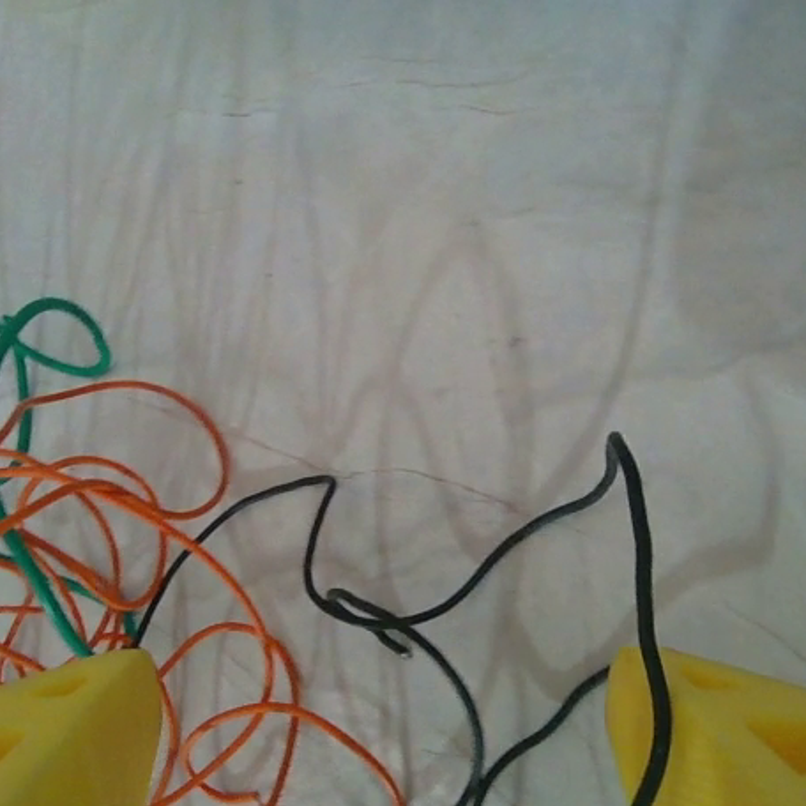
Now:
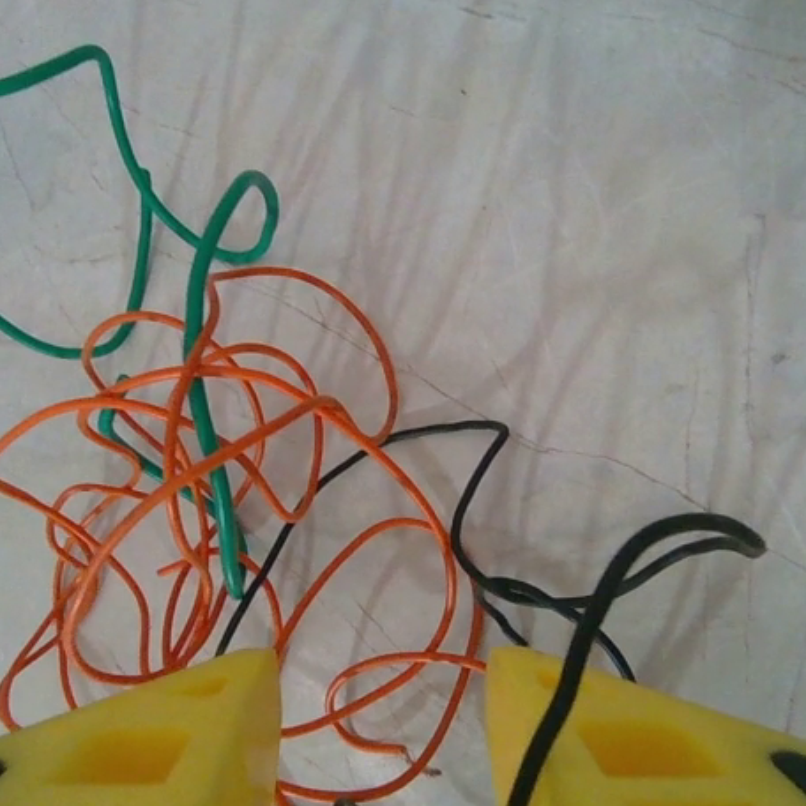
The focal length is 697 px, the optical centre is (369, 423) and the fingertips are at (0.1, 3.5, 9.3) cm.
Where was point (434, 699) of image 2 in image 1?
[276, 743]
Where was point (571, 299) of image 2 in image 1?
[347, 335]
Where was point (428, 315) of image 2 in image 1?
[242, 381]
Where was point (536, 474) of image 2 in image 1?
[346, 500]
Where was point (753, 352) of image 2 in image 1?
[494, 343]
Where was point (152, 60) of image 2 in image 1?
[12, 221]
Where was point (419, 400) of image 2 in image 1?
[248, 457]
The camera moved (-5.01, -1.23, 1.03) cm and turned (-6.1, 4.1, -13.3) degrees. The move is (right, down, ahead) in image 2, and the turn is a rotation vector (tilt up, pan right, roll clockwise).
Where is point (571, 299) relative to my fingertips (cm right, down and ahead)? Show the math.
Match in image 1: (347, 335)
Lens distortion: small
With the camera's turn undone = (347, 335) rotated by (6.1, -4.1, 13.3) degrees = (326, 250)
Disparity in x = 326 - 571 = -245 px
Pixels from centre = 326 - 369 = -43 px
Depth = (focal length * move right - pixels from centre * move ahead) / disparity = (697 * (-5.01) - (-43) * 1.03) / (-245) = (-3491.97 - (-44.29)) / (-245) = -3447.68 / (-245) = 14.1 cm
Right of the camera = (x - centre x) * depth / focal length = (571 - 369) * 14.1 / 697 = 4.1 cm
Down from the camera = (y - centre y) * depth / focal length = (299 - 423) * 14.1 / 697 = -2.5 cm
Offset = (right, down, depth) - fingertips = (4.1, -2.5, 14.1) - (0.1, 3.5, 9.3) = (4.0, -6.0, 4.8) cm
Between the fingers? no
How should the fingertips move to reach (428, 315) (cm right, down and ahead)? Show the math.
Match in image 1: (242, 381)
Lens distortion: small
With the camera's turn undone = (242, 381) rotated by (6.1, -4.1, 13.3) degrees = (210, 270)
Disparity in x = 210 - 428 = -218 px
Pixels from centre = 210 - 369 = -159 px
Depth = (focal length * move right - pixels from centre * move ahead) / disparity = (697 * (-5.01) - (-159) * 1.03) / (-218) = (-3491.97 - (-163.77)) / (-218) = -3328.2 / (-218) = 15.3 cm
Right of the camera = (x - centre x) * depth / focal length = (428 - 369) * 15.3 / 697 = 1.3 cm
Down from the camera = (y - centre y) * depth / focal length = (315 - 423) * 15.3 / 697 = -2.4 cm
Offset = (right, down, depth) - fingertips = (1.3, -2.4, 15.3) - (0.1, 3.5, 9.3) = (1.2, -5.9, 6.0) cm
Between the fingers? no
